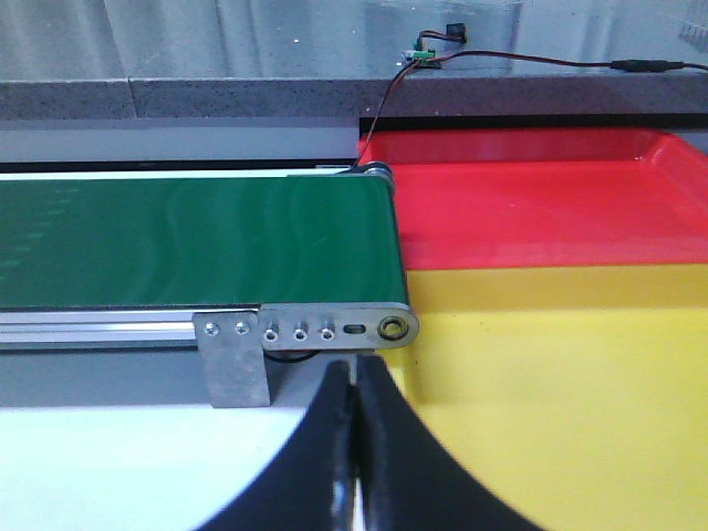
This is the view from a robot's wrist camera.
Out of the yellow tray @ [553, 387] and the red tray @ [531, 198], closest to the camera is the yellow tray.
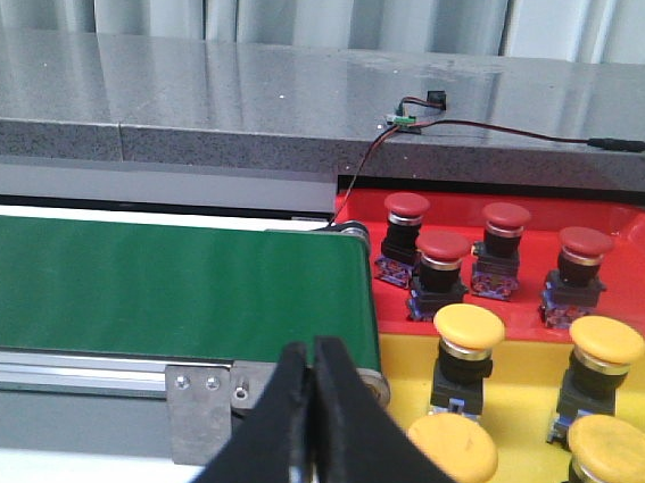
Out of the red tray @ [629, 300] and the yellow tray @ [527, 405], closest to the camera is the yellow tray.
